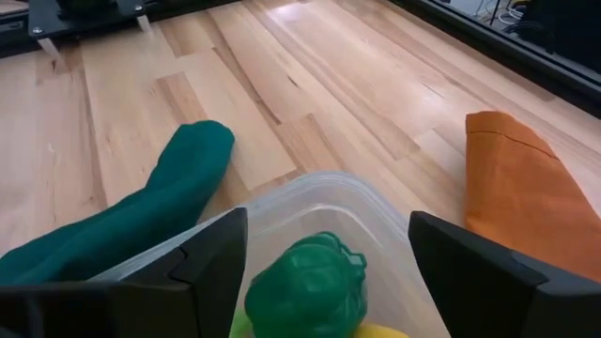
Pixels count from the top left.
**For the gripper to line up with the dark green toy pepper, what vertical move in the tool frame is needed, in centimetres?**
Go 4.0 cm down.

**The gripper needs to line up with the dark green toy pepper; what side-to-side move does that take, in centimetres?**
0.7 cm left to line up with the dark green toy pepper.

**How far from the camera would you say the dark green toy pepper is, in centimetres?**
The dark green toy pepper sits about 12.6 cm away.

